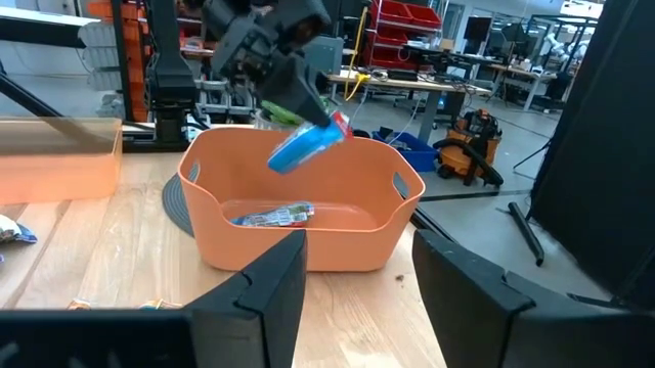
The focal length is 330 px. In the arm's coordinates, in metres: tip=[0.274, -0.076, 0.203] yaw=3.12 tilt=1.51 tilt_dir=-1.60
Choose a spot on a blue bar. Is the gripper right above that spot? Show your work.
Blue bar: at (305, 145)
Spot straight below the gripper: below the image
Offset right in the image: about -0.032 m
Offset up in the image: about 0.241 m
Image right, in the arm's axes = (cos(yaw), sin(yaw)) = (cos(3.12), sin(3.12)) = (-1.000, 0.022)
Image up, in the arm's axes = (-sin(yaw), cos(yaw)) = (-0.022, -1.000)
Move = offset right * image right + offset up * image up = -0.032 * (-1.000, 0.022) + 0.241 * (-0.022, -1.000) = (0.027, -0.242) m
Goal = tip + move = (0.274, -0.076) + (0.027, -0.242) = (0.301, -0.318) m
Distance to move = sqrt(0.027^2 + (-0.242)^2) = 0.244 m
Lined up (within 0.02 m)? 0.244 >= 0.02, so no
